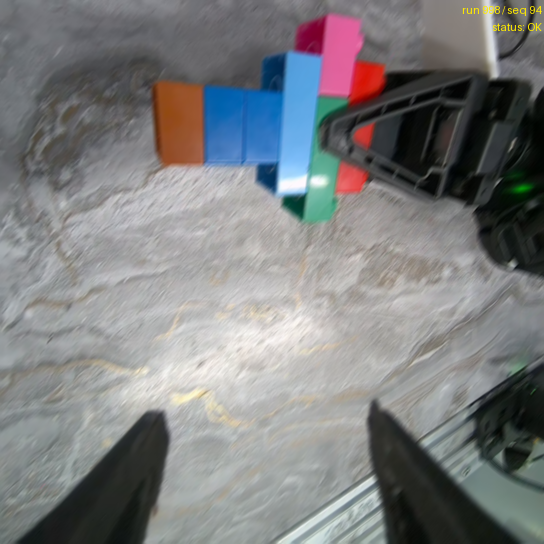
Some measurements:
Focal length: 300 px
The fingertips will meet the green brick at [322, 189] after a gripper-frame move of 3.1 centimetres to the right, 4.1 centimetres up and 11.6 centimetres forward.
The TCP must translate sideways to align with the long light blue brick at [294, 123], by 1.3 centimetres to the right.
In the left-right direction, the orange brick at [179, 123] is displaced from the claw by 4.1 centimetres to the left.
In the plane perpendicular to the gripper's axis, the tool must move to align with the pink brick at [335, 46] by 3.3 centimetres to the right and 10.8 centimetres up.
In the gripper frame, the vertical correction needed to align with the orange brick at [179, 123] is 7.6 centimetres up.
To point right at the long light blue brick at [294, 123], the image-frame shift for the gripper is up.
